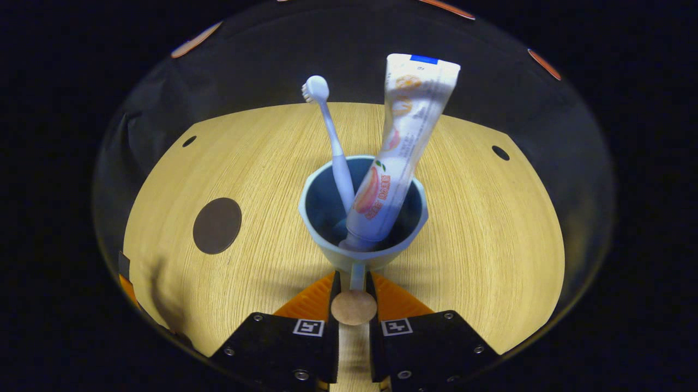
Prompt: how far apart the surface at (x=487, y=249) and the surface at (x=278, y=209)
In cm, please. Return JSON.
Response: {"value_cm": 29.3}

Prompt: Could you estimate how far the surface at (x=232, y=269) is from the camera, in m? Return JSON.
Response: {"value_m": 0.166}

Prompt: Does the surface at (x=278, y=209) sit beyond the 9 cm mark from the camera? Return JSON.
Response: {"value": true}

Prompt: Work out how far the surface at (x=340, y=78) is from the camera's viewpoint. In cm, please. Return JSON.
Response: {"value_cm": 30.6}

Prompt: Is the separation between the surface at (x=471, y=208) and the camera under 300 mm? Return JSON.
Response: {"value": true}

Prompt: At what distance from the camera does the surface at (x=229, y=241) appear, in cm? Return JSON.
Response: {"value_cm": 18.4}

